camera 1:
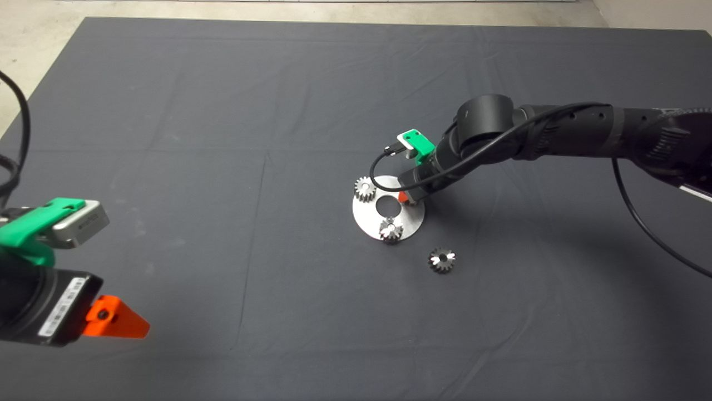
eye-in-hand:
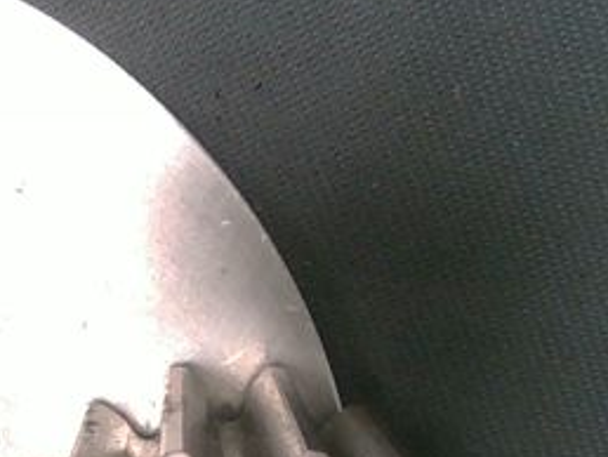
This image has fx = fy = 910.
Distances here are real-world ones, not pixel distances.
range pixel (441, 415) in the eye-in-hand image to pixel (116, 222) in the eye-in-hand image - 4cm
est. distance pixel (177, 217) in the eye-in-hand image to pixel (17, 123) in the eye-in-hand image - 2cm
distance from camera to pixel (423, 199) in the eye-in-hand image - 10cm
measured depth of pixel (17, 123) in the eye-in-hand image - 9cm
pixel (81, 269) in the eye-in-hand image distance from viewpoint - 9cm
